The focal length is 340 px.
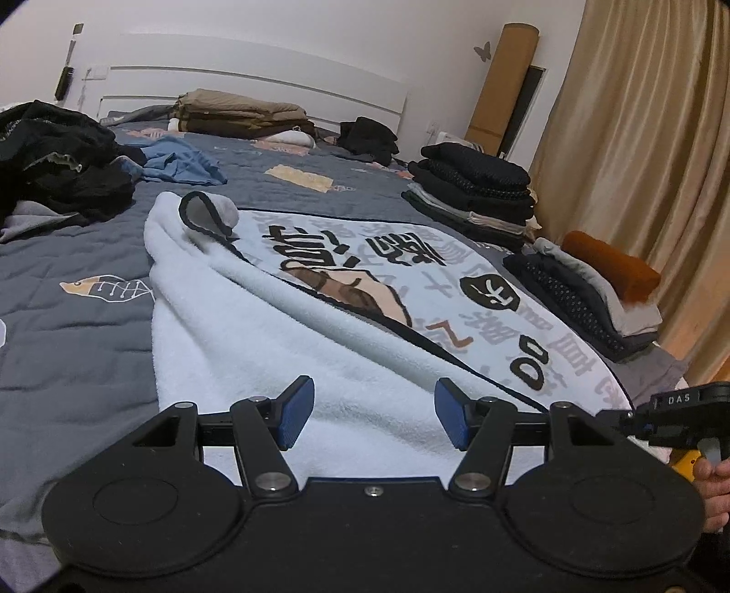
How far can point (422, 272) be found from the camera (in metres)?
0.547

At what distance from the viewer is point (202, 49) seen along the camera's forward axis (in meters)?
1.202

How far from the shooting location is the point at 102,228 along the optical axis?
373 millimetres

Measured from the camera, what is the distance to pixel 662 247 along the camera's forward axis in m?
1.059

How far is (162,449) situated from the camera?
0.063 m

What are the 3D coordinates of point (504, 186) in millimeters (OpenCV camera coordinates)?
(351, -309, 842)

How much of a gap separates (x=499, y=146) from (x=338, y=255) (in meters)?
1.871

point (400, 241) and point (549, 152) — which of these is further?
point (549, 152)

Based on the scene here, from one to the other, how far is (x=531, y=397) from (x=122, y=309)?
0.440 meters

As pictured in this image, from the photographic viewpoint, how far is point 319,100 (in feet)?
5.311

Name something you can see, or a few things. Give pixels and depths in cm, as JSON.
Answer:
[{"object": "bed", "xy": [84, 335], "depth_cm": 22.2}, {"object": "towel", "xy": [445, 285], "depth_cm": 53.0}]

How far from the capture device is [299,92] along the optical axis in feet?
5.090

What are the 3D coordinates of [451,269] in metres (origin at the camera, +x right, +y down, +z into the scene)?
(0.136, -0.055, 0.595)

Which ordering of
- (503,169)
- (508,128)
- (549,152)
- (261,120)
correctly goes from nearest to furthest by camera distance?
(503,169) < (261,120) < (549,152) < (508,128)

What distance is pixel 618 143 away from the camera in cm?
120.6

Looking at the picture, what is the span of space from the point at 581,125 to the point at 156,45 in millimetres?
2248

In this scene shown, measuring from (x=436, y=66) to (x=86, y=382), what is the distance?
2.332m

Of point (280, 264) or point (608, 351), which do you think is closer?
point (280, 264)
